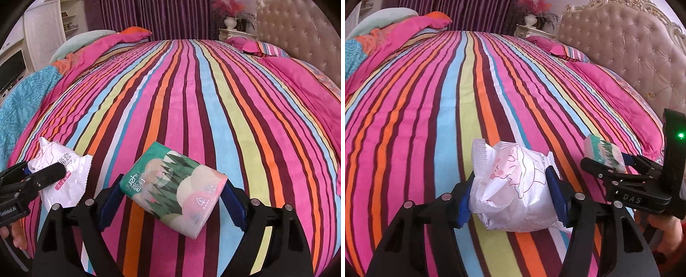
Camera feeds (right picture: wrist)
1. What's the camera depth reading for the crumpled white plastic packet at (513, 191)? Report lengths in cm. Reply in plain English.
8 cm.
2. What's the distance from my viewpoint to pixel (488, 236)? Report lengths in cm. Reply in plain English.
Roughly 11 cm from the viewpoint.
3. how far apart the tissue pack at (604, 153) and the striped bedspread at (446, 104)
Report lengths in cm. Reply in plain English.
Looks like 26 cm.
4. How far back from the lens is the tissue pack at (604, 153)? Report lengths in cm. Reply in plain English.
Depth: 16 cm.
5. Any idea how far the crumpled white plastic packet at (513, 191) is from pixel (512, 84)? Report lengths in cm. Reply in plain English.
Close to 29 cm.
